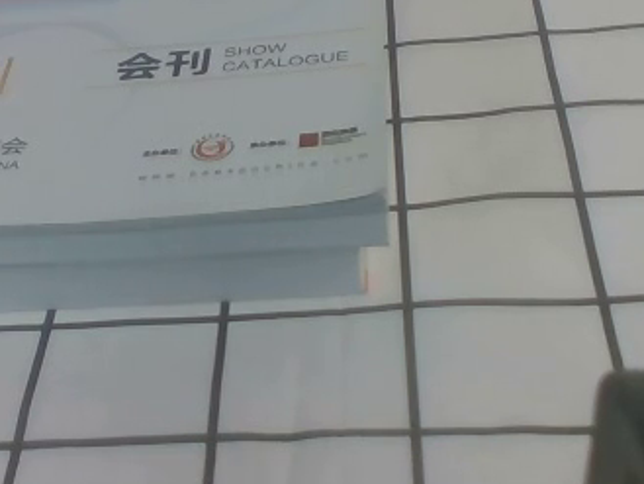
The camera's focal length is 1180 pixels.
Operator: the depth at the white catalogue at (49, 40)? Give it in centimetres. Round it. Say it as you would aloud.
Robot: Forty centimetres
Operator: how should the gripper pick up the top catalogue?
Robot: Pinch it gently at an exposed edge and lift slowly so the cover doesn't crease or drag the rest of the stack.
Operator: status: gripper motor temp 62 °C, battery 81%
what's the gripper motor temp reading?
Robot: 62 °C
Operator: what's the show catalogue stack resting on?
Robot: It's resting on a white surface with a dark grid pattern.
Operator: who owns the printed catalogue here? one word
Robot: Unknown
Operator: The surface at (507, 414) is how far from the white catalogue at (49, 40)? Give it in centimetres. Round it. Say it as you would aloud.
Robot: Twenty-one centimetres
